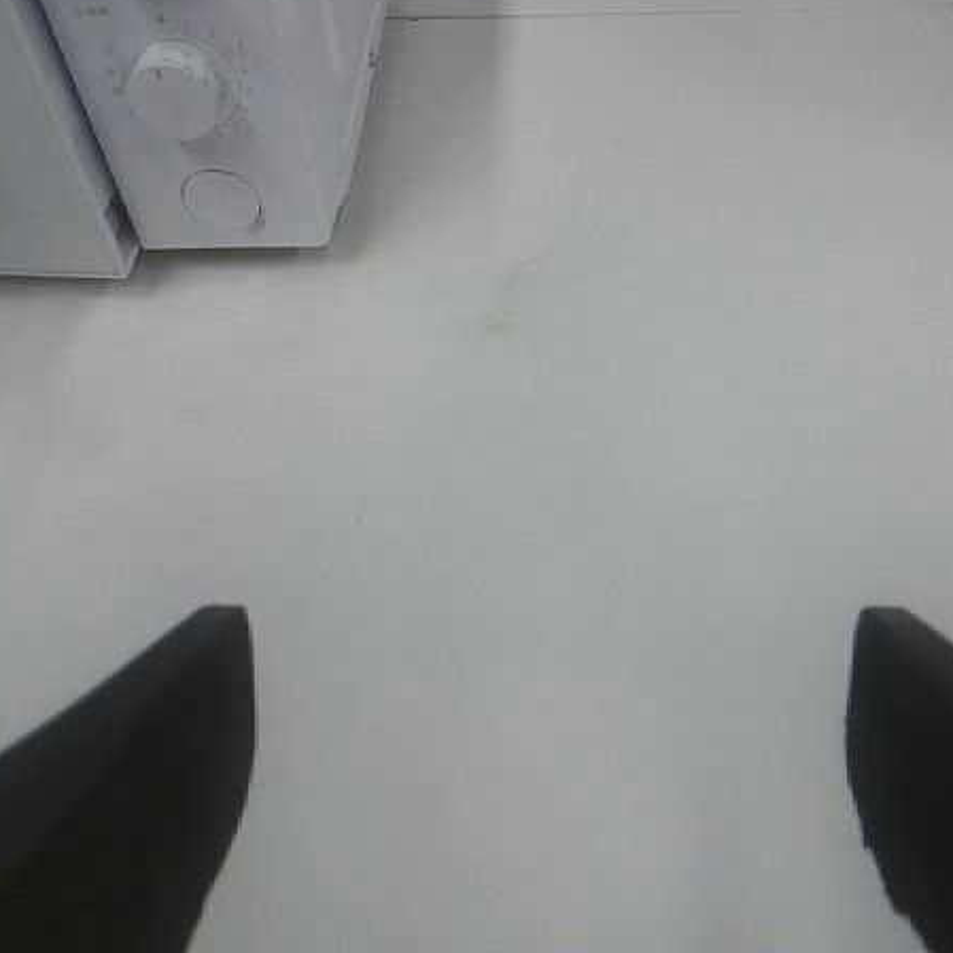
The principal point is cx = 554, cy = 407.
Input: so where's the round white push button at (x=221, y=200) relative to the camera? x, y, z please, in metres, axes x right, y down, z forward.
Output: (-0.155, -0.094, 0.496)
